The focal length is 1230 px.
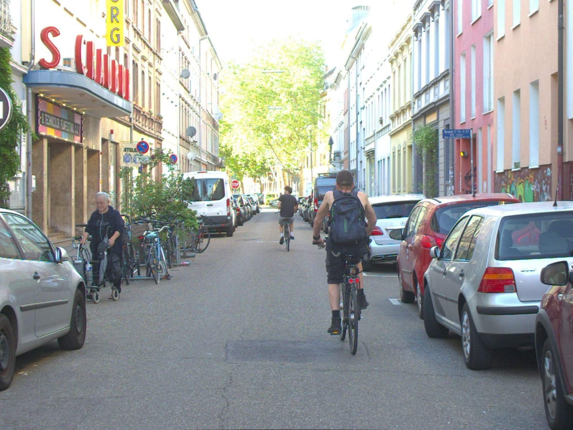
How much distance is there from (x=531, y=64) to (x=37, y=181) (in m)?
12.2

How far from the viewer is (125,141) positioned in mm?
46890

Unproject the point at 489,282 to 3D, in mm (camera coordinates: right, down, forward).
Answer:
(1727, 569, 10480)

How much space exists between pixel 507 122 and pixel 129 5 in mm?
16293

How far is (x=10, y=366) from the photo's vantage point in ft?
31.9

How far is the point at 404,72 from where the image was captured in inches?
2400

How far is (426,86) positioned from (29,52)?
24436 mm

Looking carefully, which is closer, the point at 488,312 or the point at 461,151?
the point at 488,312

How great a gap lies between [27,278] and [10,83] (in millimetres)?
16915

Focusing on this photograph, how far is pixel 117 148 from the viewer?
4524cm

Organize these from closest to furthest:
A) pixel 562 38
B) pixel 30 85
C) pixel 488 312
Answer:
pixel 488 312 < pixel 562 38 < pixel 30 85

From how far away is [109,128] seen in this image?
41.4 meters

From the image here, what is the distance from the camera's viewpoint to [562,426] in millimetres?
7925

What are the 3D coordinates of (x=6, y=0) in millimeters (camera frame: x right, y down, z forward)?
(-5343, -4058, 23367)

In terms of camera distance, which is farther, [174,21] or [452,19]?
[174,21]

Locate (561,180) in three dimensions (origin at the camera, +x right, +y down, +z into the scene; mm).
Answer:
(5474, -686, 24475)

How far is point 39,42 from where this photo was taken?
30.1m

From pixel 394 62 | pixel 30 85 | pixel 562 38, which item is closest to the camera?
pixel 562 38

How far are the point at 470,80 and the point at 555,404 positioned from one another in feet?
100

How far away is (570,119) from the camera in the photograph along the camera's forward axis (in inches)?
962

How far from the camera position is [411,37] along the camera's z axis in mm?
56924

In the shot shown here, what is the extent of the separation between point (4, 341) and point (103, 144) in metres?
31.2

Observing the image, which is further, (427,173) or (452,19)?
(427,173)
